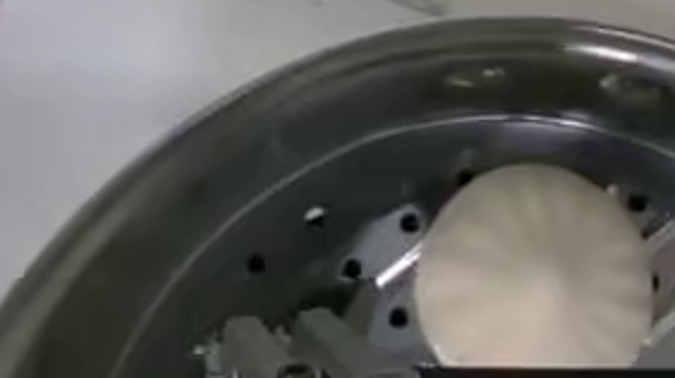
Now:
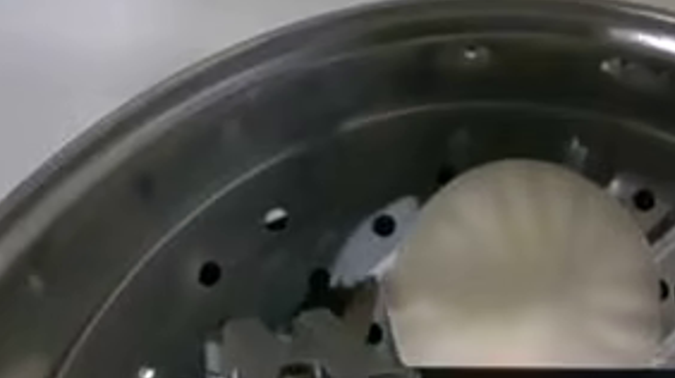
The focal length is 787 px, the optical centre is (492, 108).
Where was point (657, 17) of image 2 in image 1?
[649, 42]
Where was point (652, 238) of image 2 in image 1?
[645, 236]
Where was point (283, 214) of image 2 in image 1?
[320, 212]
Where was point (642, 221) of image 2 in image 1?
[637, 221]
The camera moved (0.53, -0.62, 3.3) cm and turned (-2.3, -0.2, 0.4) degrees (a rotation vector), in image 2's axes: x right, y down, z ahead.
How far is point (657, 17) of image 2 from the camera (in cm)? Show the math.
In image 1: (649, 42)
Lens distortion: small
With the camera's turn undone = (649, 42) rotated by (2.3, 0.2, -0.4) degrees = (652, 9)
Parallax in y = 9 - 17 = -8 px, too small to triangulate
Estimated depth: about 18.6 cm
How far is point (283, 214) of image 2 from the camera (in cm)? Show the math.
In image 1: (320, 212)
Lens distortion: small
With the camera's turn undone = (320, 212) rotated by (2.3, 0.2, -0.4) degrees = (324, 181)
Parallax in x = 324 - 283 = 41 px
Pixels from centre = 324 - 492 = -168 px
Depth = (focal length * move right - pixels from centre * move ahead) / parallax = (787 * 0.53 - (-168) * 3.3) / 41 = (417.11 - (-554.4)) / 41 = 971.51 / 41 = 23.7 cm
